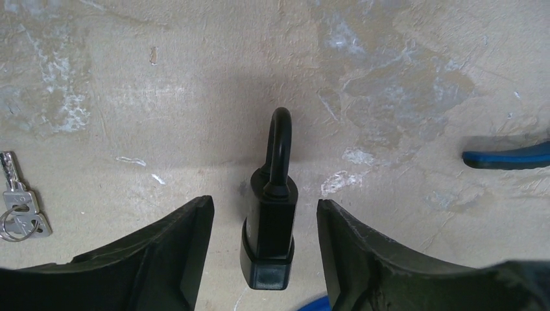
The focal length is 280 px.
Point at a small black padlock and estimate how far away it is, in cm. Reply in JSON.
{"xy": [269, 240], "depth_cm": 13.4}
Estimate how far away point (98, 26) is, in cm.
14.5
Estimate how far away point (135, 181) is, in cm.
17.5
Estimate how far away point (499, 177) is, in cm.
19.8
